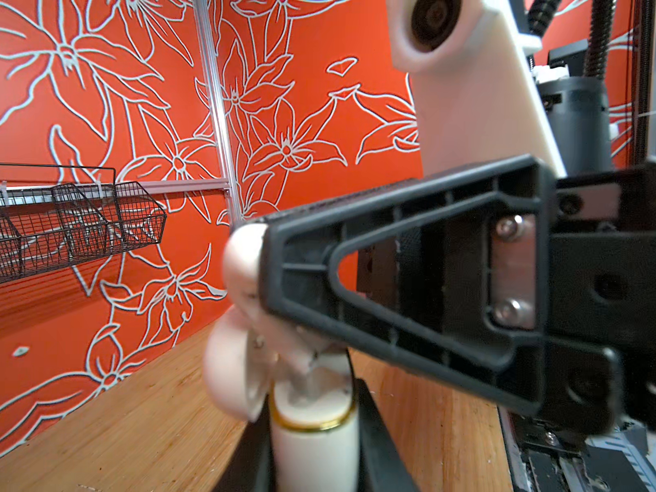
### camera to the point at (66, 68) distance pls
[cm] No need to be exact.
52 cm

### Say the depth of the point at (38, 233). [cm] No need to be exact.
48 cm

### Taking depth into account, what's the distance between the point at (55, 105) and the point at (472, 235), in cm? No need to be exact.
76 cm

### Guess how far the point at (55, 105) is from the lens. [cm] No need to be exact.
51 cm

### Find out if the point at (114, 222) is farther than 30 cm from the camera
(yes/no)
Yes

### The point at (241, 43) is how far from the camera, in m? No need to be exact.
0.83 m

